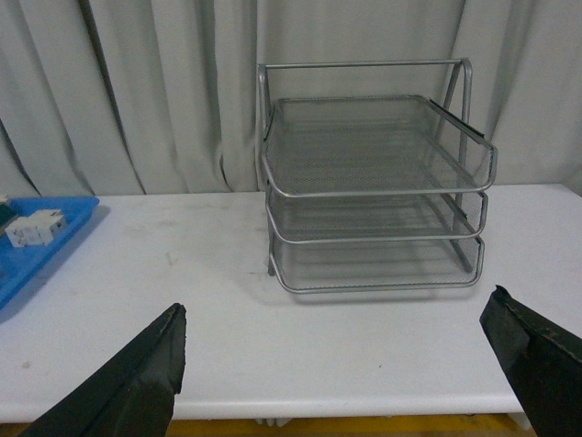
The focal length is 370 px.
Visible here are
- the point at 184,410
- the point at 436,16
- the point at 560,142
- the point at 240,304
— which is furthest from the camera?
the point at 560,142

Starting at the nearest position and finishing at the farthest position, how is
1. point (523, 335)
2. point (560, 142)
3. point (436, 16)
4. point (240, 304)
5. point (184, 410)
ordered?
point (523, 335)
point (184, 410)
point (240, 304)
point (436, 16)
point (560, 142)

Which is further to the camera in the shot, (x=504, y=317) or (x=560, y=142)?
(x=560, y=142)

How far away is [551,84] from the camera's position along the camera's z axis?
63.7 centimetres

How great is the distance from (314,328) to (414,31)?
0.498 metres

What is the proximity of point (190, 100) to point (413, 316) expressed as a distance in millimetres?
493

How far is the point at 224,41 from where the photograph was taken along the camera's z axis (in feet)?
1.897

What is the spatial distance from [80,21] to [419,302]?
25.83 inches

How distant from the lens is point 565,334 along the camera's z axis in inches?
3.07

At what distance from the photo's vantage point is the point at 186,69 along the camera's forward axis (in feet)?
1.977

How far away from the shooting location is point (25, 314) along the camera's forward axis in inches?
19.06

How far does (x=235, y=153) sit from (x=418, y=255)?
14.63 inches

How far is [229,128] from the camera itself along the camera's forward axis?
0.662 meters

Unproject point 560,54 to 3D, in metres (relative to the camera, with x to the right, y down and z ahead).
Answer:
(0.452, -0.275, 0.610)

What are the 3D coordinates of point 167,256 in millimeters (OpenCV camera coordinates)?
(-199, 61, 587)

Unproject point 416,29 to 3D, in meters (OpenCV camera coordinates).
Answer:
(0.205, -0.309, 0.598)

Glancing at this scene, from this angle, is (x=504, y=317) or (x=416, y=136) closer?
(x=504, y=317)

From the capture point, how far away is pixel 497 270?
53.3cm

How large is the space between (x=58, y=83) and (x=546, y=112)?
2.813 feet

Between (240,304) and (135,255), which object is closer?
(240,304)

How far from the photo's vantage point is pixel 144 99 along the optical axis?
2.099 feet

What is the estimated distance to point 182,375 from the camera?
95 millimetres

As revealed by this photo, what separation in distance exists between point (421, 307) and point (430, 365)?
0.305 feet
